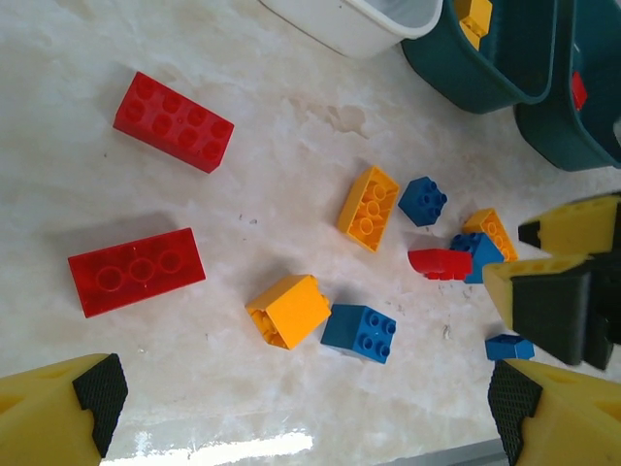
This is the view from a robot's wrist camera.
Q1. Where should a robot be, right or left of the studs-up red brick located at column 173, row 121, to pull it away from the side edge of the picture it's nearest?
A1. right

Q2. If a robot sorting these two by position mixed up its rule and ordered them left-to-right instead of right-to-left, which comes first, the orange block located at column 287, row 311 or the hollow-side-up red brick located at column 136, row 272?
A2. the hollow-side-up red brick

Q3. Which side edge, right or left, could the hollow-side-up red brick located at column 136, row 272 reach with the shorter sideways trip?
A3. left

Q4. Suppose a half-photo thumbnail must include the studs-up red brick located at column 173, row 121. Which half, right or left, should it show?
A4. left

